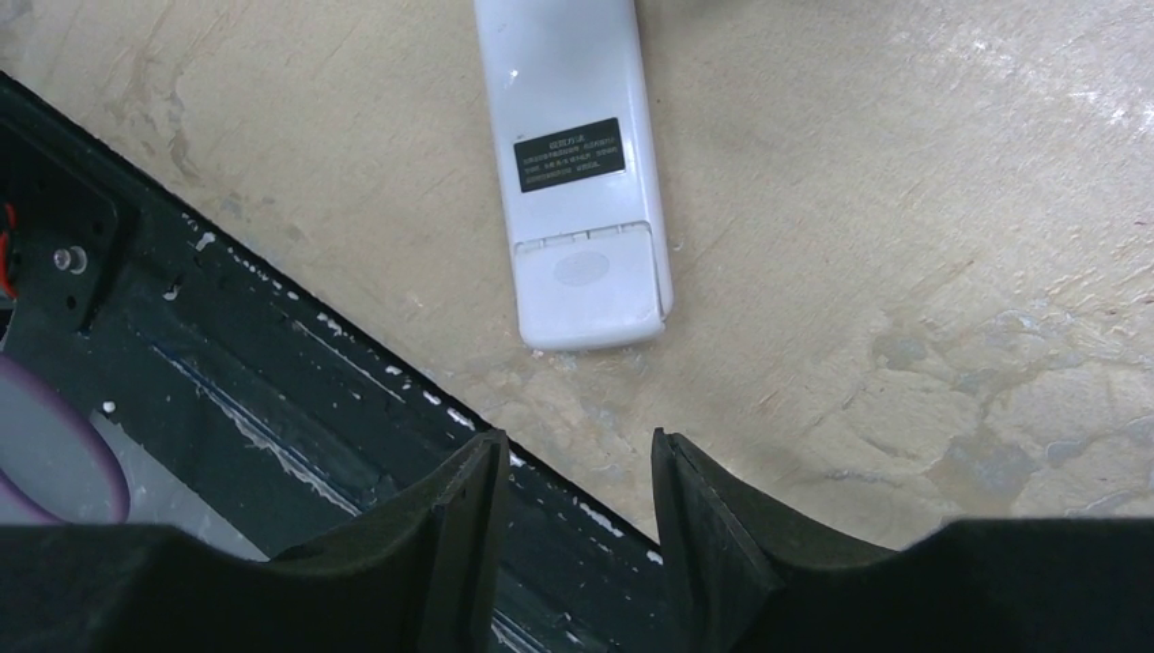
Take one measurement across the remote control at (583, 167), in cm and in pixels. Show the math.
Real span ≈ 5.4 cm
Opposite edges: (499, 179), (655, 158)
Span in pixels = sqrt((655 - 499)^2 + (179 - 158)^2) = 157 px
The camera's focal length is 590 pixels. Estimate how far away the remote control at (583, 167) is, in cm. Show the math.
Depth = focal length * real span / span in pixels = 590 * 5.4 / 157 = 20.3 cm
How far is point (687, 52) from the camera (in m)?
0.198
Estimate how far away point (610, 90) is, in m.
0.189
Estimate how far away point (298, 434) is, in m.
0.255
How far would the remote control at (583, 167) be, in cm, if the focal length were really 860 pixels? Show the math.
Depth = focal length * real span / span in pixels = 860 * 5.4 / 157 = 29.6 cm
